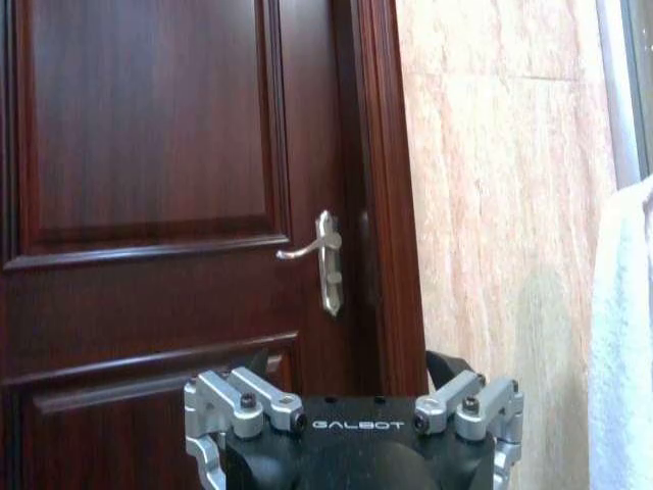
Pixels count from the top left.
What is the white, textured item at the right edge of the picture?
It appears to be a towel or cloth.
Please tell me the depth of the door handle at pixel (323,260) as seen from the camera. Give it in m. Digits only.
0.610
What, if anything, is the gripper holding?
Nothing; it is empty.
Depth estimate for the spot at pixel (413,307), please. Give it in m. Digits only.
0.536
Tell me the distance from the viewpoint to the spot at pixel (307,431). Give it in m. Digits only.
0.124
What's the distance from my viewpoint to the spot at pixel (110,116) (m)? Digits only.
0.551
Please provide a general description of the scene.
A dark reddish-brown paneled door with a silver lever fitting stands closed beside a wall with a beige-pink, stone-like surface. A black and silver robotic gripper extends into view from the bottom, and a white, textured item is partly visible on the right.
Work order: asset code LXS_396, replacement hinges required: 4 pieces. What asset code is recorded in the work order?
The asset code recorded in the work order is LXS_396.
